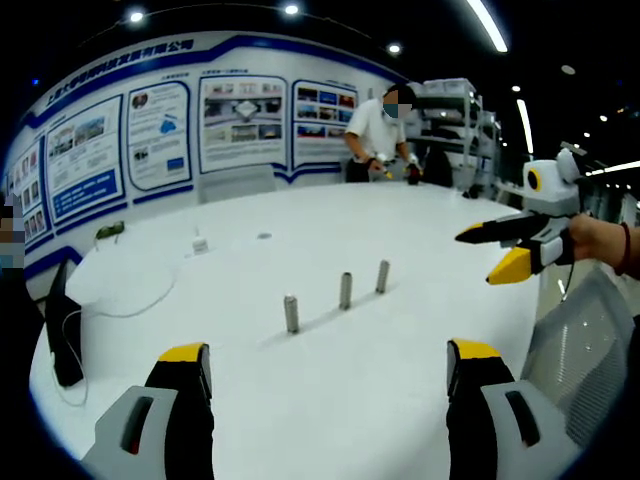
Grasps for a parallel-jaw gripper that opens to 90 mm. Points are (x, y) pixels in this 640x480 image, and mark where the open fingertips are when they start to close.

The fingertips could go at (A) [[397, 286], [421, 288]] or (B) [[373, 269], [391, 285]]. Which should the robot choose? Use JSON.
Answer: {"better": "B", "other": "misses"}

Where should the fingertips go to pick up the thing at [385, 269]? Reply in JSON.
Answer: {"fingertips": [[371, 282], [393, 272]]}

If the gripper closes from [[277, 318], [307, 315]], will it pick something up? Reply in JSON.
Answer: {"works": true}

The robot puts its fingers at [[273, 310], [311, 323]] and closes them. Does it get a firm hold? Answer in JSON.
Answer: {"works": true}

